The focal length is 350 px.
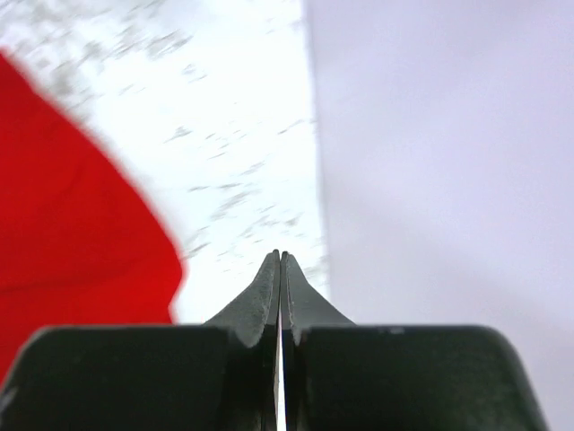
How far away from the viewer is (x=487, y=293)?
0.48 meters

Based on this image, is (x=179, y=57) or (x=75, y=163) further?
(x=179, y=57)

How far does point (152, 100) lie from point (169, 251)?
0.590 ft

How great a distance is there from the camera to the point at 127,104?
0.39m

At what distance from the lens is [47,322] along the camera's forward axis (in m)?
0.33

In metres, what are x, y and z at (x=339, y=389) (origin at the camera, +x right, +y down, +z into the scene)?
(0.005, 0.015, 0.031)

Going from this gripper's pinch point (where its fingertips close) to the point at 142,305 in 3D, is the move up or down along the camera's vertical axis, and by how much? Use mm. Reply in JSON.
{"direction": "down", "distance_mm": 80}

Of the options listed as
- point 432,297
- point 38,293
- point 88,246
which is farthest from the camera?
point 432,297

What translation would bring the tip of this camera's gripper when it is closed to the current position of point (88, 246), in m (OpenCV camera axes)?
(-0.197, 0.010, 0.202)

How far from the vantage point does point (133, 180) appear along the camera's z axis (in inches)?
15.45

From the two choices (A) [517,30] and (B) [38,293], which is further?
(A) [517,30]

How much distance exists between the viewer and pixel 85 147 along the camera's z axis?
351mm

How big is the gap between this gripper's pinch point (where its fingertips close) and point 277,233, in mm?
413

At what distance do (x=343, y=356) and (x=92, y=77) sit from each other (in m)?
0.42

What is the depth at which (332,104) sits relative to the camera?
613 mm

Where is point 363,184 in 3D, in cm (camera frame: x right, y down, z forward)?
(13.2, -5.3, 59.0)

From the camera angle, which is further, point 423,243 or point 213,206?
point 423,243

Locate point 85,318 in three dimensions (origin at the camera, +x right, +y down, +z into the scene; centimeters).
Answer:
(-20.2, 10.3, 35.1)

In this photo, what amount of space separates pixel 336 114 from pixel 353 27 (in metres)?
0.14

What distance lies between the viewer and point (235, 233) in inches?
19.66

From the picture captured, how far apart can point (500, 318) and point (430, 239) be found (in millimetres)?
138

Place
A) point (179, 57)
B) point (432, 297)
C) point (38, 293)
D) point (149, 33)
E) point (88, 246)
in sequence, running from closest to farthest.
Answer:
point (38, 293) → point (88, 246) → point (149, 33) → point (179, 57) → point (432, 297)

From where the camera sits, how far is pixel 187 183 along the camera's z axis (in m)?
0.44

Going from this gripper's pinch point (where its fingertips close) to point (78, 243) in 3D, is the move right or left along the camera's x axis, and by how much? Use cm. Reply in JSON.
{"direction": "left", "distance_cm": 20.3}

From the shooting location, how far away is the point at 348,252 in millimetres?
626

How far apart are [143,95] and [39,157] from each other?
0.443 feet

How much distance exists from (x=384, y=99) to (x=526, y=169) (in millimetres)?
224
